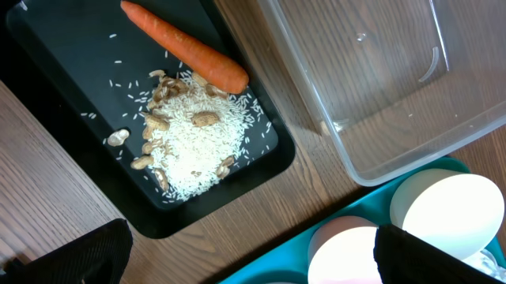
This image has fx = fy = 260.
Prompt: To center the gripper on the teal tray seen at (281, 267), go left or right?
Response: Right, no doubt.

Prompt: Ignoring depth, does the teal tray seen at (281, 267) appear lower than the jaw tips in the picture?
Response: Yes.

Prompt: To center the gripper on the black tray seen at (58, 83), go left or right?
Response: Left, no doubt.

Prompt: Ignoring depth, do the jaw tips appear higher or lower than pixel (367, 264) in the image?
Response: In the image, the jaw tips appear higher than pixel (367, 264).

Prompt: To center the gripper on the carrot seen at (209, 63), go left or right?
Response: Left, no doubt.

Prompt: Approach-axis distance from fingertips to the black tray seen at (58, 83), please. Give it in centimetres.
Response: 18.2 centimetres or so.

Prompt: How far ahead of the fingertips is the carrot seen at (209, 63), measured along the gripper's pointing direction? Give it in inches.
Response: 6.8 inches.

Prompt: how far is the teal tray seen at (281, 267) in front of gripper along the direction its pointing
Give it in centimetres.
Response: The teal tray seen at (281, 267) is 16.5 centimetres ahead.

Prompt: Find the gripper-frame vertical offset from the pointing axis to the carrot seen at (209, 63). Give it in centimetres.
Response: The gripper's vertical error to the carrot seen at (209, 63), expressed in its own frame, is 3.4 centimetres up.

